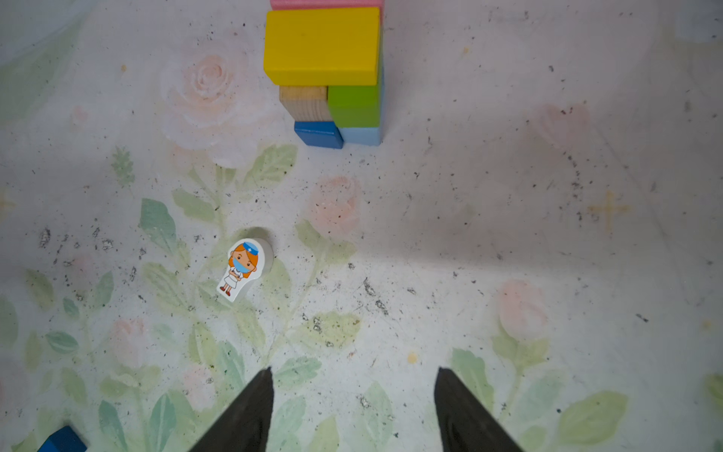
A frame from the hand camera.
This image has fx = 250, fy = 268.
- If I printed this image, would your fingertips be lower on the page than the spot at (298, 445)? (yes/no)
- no
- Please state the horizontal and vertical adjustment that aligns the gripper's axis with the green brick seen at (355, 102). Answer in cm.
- right: 0.2 centimeters, up: 8.7 centimeters
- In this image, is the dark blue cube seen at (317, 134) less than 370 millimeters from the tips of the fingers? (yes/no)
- yes
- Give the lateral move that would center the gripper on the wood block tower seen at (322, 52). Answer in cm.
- left: 1.5 centimeters
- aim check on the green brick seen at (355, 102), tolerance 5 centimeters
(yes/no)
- no
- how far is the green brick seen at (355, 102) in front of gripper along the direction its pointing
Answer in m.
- about 0.100 meters
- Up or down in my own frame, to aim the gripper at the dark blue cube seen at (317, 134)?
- up
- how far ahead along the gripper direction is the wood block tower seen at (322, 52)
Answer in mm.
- about 95 millimeters
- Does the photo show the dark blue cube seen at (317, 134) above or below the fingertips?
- above
